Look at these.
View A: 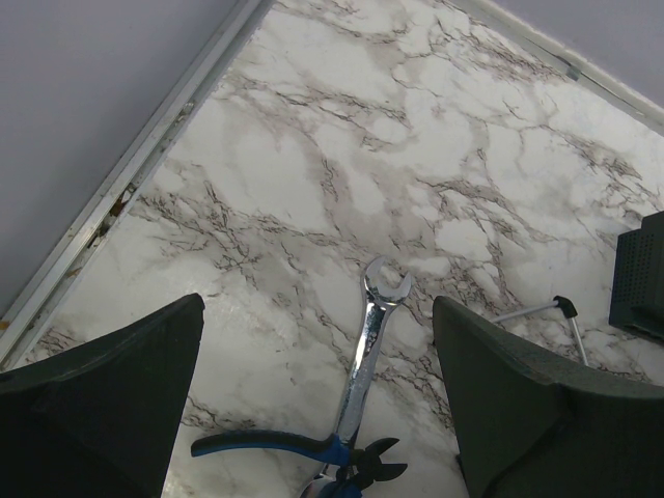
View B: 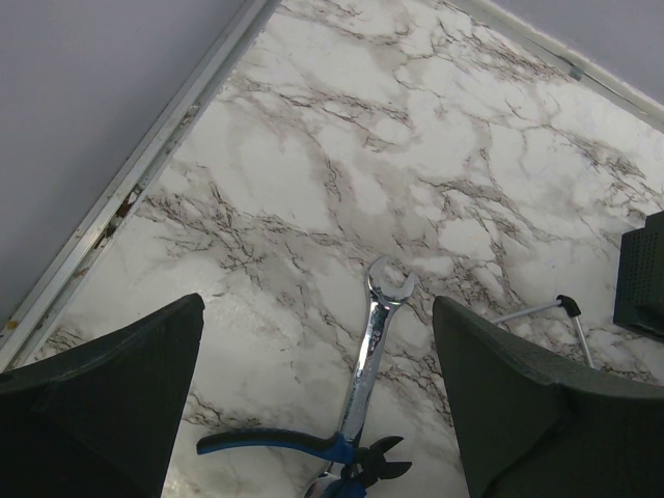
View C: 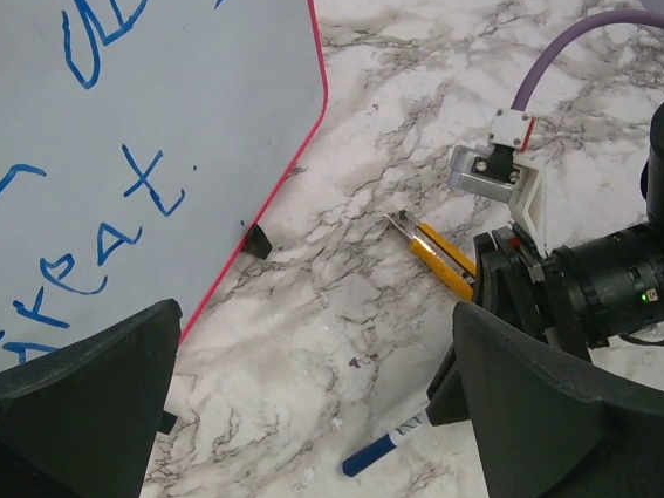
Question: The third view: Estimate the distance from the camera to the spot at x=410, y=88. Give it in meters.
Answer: 0.465 m

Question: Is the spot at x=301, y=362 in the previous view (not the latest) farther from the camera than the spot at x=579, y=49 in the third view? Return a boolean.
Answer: false

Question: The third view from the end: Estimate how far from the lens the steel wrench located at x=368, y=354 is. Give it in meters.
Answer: 0.333 m

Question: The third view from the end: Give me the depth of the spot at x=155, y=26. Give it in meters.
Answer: 0.310 m

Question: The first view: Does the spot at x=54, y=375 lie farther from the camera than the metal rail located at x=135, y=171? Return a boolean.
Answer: false

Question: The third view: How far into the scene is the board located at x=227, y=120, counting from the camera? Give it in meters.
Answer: 0.281 m

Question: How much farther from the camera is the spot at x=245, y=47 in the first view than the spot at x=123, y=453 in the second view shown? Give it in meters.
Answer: 0.279 m

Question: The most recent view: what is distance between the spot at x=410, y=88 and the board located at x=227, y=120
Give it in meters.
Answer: 0.248 m

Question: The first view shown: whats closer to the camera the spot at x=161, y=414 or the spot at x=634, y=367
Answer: the spot at x=161, y=414

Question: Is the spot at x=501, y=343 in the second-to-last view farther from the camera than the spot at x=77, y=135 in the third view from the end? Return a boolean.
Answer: false

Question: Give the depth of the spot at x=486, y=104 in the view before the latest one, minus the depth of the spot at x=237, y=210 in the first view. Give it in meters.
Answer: 0.089 m

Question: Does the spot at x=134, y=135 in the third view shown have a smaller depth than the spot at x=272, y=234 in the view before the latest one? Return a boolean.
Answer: true

